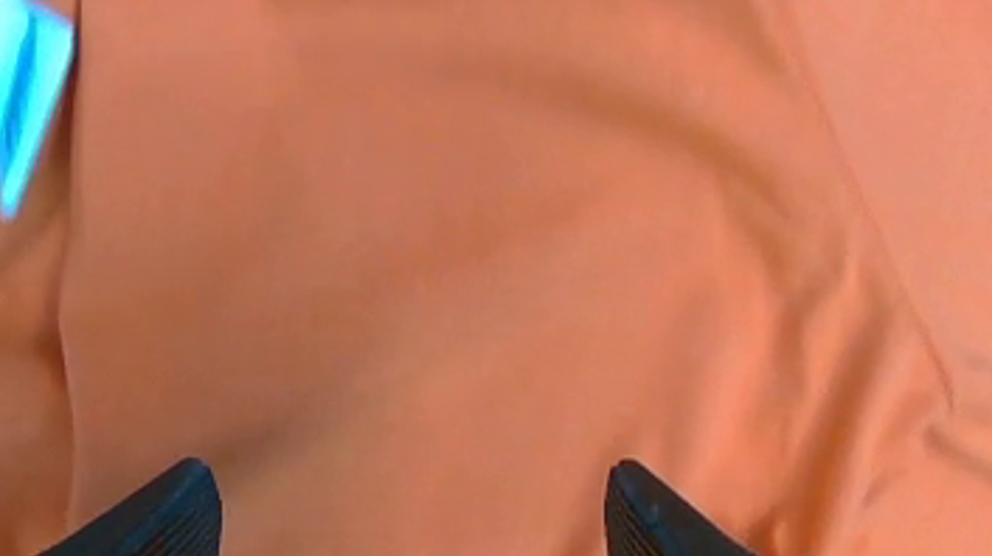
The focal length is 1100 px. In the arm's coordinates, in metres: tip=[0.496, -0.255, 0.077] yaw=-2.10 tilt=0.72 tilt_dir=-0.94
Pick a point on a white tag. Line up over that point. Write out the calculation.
White tag: pixel (4, 108)
Going straight down, the gripper lands at: (318, 386)
Gap right in the image ≈ -0.048 m
Gap up in the image ≈ 0.050 m
Image right, in the arm's axes = (cos(yaw), sin(yaw)) = (cos(-2.10), sin(-2.10)) = (-0.505, -0.863)
Image up, in the arm's axes = (-sin(yaw), cos(yaw)) = (0.863, -0.505)
Move = gap right · image right + gap up · image up = -0.048 · (-0.505, -0.863) + 0.050 · (0.863, -0.505) = (0.067, 0.016) m
Target = tip + move = (0.496, -0.255) + (0.067, 0.016) = (0.563, -0.239) m
Distance to move = √(0.067² + 0.016²) = 0.069 m
Lined up already (within 0.02 m)? 0.069 ≥ 0.02, so no
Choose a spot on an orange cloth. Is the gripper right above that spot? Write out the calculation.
Orange cloth: pixel (566, 94)
Going straight down, the gripper lands at: (318, 386)
Gap right in the image ≈ 0.048 m
Gap up in the image ≈ 0.051 m
Image right, in the arm's axes = (cos(yaw), sin(yaw)) = (cos(-2.10), sin(-2.10)) = (-0.505, -0.863)
Image up, in the arm's axes = (-sin(yaw), cos(yaw)) = (0.863, -0.505)
Move = gap right · image right + gap up · image up = 0.048 · (-0.505, -0.863) + 0.051 · (0.863, -0.505) = (0.020, -0.067) m
Target = tip + move = (0.496, -0.255) + (0.020, -0.067) = (0.516, -0.322) m
Distance to move = √(0.020² + (-0.067)²) = 0.070 m
Lined up (within 0.02 m)? 0.070 ≥ 0.02, so no
